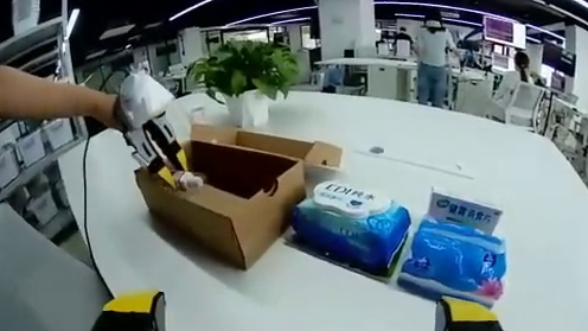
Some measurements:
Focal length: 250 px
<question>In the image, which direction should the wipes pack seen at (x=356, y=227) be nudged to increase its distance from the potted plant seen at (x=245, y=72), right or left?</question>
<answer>right</answer>
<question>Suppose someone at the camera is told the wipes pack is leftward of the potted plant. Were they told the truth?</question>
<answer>no</answer>
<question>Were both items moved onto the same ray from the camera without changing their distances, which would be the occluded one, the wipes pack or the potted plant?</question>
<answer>the potted plant</answer>
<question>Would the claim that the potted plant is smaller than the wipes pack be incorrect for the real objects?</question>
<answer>yes</answer>
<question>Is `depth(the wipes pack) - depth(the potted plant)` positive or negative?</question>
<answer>negative</answer>
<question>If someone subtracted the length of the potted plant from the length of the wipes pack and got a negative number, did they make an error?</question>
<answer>no</answer>
